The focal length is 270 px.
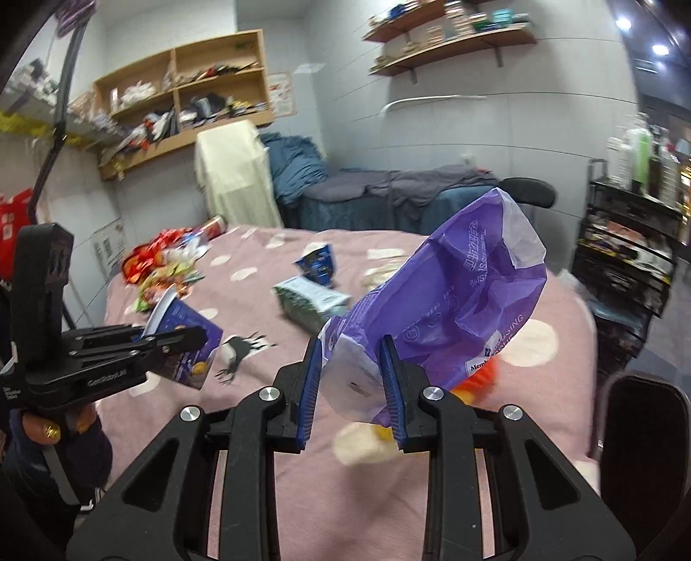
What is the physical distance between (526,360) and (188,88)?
2.313 meters

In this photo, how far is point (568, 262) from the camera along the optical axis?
100.9 centimetres

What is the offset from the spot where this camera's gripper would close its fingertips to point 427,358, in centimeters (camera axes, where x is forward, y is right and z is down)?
(0.3, 4.0, 0.5)

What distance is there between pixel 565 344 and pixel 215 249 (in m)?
0.968

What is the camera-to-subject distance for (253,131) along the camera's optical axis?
1529 millimetres

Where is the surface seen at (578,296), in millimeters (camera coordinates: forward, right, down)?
(314, 370, 29)

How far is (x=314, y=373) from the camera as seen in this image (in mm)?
98

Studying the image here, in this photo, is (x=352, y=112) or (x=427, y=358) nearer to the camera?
(x=427, y=358)

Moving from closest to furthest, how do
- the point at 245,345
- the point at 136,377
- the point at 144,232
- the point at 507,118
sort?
the point at 136,377
the point at 245,345
the point at 507,118
the point at 144,232

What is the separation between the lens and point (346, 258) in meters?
0.523

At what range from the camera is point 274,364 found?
27.4 cm

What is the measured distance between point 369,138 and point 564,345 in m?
2.310

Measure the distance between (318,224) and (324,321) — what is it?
1.550 m

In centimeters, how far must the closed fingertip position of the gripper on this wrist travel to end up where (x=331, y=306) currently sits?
16.9

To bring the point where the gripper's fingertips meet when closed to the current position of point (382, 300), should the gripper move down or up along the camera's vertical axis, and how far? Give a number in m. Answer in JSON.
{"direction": "up", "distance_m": 0.027}

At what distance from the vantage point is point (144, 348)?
0.413ft

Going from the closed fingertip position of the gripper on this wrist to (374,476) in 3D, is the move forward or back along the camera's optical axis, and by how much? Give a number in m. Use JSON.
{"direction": "forward", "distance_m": 0.020}

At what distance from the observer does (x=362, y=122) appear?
82.97 inches

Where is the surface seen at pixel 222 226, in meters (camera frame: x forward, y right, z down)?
(1.011, -0.539, -0.220)

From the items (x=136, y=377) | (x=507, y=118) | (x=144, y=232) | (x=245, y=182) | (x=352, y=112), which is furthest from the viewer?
(x=352, y=112)

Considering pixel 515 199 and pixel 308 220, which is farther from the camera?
pixel 308 220

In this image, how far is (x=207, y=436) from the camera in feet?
0.203

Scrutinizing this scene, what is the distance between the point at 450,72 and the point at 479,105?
29.4 cm

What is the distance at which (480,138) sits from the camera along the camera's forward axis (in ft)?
4.020

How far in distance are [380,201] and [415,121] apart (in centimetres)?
98.2

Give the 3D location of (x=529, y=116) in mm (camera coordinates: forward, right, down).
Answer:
(904, 880, -801)

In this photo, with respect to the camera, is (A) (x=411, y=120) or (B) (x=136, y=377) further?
(A) (x=411, y=120)
